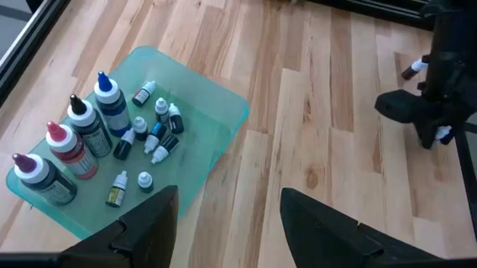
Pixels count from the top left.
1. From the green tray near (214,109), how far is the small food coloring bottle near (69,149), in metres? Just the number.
0.223
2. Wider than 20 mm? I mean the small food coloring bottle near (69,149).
yes
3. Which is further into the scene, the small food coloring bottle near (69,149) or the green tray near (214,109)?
green tray
